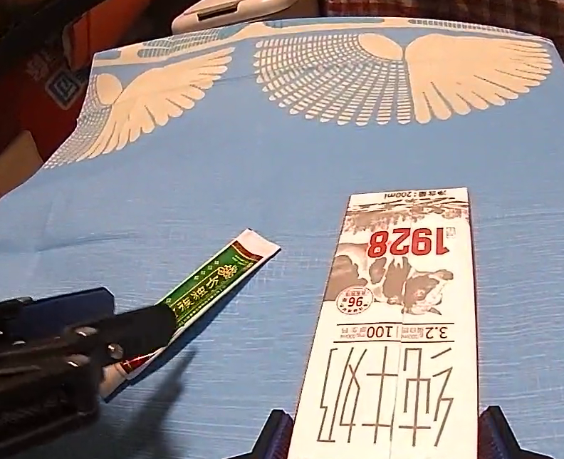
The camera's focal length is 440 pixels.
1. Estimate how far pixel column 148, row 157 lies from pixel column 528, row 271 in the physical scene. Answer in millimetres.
280 mm
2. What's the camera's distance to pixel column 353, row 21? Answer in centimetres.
39.9 cm
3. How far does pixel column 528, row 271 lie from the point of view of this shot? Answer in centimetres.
16.2 cm
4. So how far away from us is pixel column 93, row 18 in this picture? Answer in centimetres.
54.3 cm
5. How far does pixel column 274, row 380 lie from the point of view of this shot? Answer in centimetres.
16.5 cm
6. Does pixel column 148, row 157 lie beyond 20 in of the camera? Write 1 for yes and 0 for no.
0
